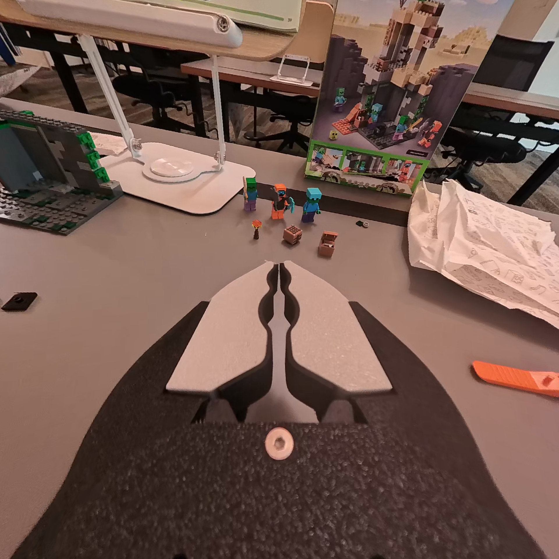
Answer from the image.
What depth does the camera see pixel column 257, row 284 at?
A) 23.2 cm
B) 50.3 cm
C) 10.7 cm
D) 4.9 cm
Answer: C) 10.7 cm
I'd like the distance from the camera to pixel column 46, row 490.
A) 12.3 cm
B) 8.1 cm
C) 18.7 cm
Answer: A) 12.3 cm
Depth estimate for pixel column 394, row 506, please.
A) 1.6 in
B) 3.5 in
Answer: A) 1.6 in
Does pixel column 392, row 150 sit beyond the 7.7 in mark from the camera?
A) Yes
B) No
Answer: A) Yes
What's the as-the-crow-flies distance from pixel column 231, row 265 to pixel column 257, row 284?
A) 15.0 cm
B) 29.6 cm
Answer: A) 15.0 cm
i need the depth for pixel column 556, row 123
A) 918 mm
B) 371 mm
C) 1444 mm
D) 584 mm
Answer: C) 1444 mm
